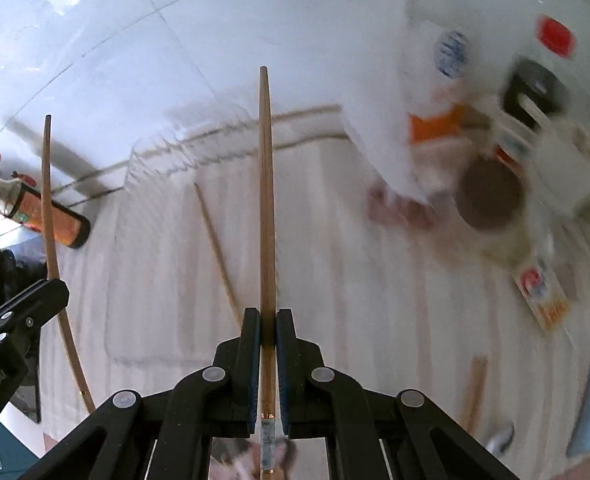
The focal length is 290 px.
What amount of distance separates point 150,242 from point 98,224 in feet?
0.462

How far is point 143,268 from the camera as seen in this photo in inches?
13.73

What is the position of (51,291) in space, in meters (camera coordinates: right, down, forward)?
(-0.131, 0.028, 0.113)

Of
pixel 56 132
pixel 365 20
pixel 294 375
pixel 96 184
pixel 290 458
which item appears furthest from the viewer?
pixel 96 184

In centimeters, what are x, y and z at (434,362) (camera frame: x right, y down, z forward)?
(13.9, 11.7, 24.0)

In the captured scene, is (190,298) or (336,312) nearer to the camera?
(336,312)

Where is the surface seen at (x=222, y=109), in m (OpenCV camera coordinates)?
(-0.082, -0.153, 0.306)

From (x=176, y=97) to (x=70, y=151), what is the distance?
210mm

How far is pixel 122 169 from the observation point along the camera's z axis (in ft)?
1.238

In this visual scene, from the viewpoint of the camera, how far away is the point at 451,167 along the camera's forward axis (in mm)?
207

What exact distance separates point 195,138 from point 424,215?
287 millimetres

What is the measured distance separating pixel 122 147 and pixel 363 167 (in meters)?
0.328

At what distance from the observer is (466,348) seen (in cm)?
23.6

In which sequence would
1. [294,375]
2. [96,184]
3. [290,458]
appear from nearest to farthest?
[294,375], [290,458], [96,184]

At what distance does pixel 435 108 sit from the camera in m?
0.208

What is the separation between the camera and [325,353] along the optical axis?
0.878 ft

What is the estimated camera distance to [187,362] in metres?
0.293

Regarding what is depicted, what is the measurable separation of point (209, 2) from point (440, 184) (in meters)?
0.247

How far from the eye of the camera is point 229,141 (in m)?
0.349

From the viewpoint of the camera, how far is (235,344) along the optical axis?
9.0 centimetres

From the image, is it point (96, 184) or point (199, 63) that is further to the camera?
point (96, 184)

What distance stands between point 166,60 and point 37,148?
279 millimetres

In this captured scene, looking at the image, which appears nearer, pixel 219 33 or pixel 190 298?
pixel 219 33
